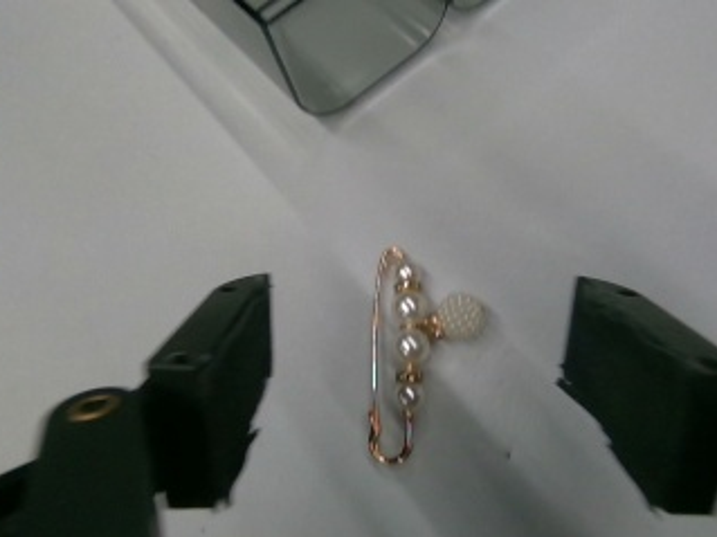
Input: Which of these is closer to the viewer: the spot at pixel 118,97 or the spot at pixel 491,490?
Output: The spot at pixel 491,490
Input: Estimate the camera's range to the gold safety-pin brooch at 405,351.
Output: Roughly 5.1 inches
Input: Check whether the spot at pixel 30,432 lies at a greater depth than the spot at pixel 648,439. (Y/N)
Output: Y
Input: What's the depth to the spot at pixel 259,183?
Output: Roughly 6.2 inches
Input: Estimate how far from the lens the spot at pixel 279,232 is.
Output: Roughly 5.9 inches
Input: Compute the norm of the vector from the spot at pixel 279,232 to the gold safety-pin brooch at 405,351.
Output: Roughly 2.1 inches
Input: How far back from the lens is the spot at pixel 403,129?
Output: Roughly 6.1 inches
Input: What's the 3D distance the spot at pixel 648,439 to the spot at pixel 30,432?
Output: Roughly 6.1 inches
